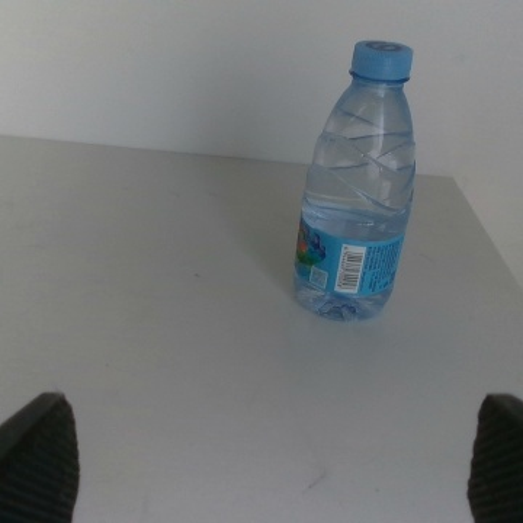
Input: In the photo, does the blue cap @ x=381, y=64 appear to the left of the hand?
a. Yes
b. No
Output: b. No
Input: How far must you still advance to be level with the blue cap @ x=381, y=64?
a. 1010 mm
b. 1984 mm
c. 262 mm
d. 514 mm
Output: c. 262 mm
